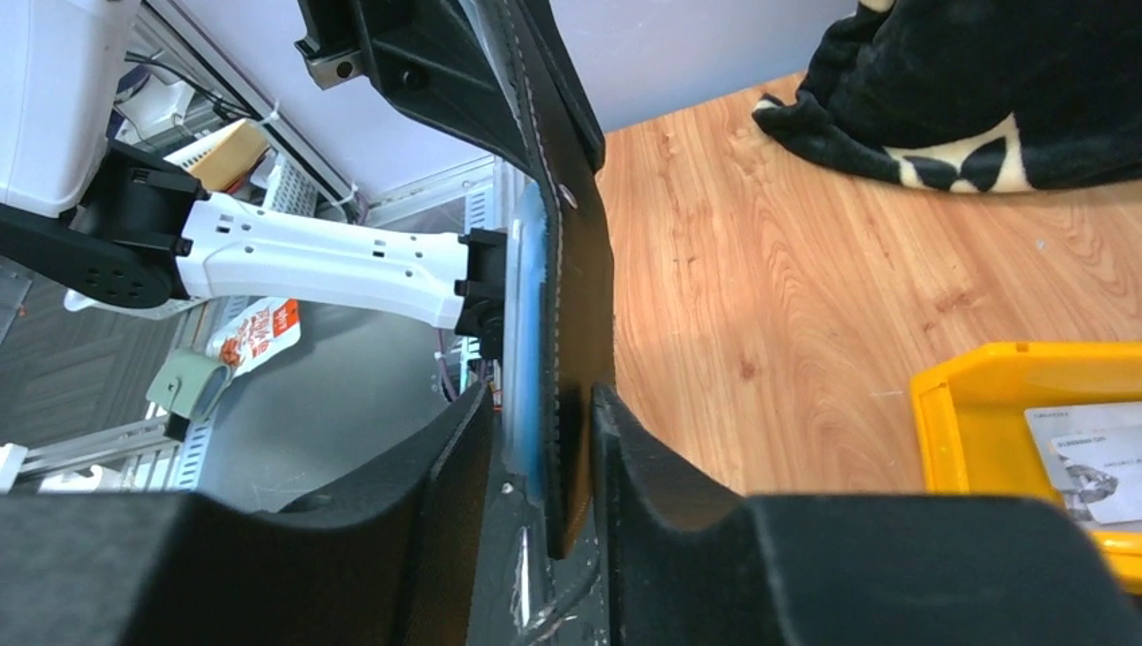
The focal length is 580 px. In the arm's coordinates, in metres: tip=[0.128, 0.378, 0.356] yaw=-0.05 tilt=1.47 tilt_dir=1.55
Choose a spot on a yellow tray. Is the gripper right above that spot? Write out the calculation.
Yellow tray: pixel (972, 396)
Where the gripper would land: (542, 395)
Offset right in the picture ≈ 0.204 m
Offset up in the picture ≈ 0.113 m
Picture right, in the arm's axes = (cos(yaw), sin(yaw)) = (cos(-0.05), sin(-0.05)) = (0.999, -0.050)
Picture up, in the arm's axes = (-sin(yaw), cos(yaw)) = (0.050, 0.999)
Move = offset right · picture right + offset up · picture up = 0.204 · (0.999, -0.050) + 0.113 · (0.050, 0.999) = (0.209, 0.103) m
New position = tip + move = (0.128, 0.378) + (0.209, 0.103) = (0.337, 0.481) m
Distance to move = √(0.209² + 0.103²) = 0.233 m
Lined up (within 0.02 m)? 0.233 ≥ 0.02, so no
